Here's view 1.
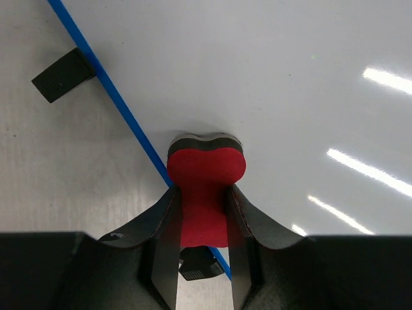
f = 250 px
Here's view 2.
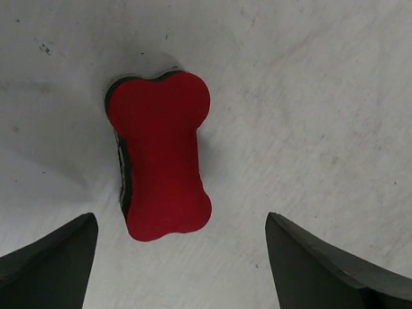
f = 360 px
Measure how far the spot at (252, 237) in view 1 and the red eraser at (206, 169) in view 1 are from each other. 6.2 centimetres.
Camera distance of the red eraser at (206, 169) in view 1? 13.1 centimetres.
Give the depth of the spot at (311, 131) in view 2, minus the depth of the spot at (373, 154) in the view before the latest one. 3.4 centimetres.
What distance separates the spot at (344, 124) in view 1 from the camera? 14.7 centimetres.
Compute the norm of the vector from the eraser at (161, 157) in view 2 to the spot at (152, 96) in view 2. 2.4 centimetres.
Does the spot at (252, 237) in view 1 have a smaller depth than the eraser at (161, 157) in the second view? Yes.
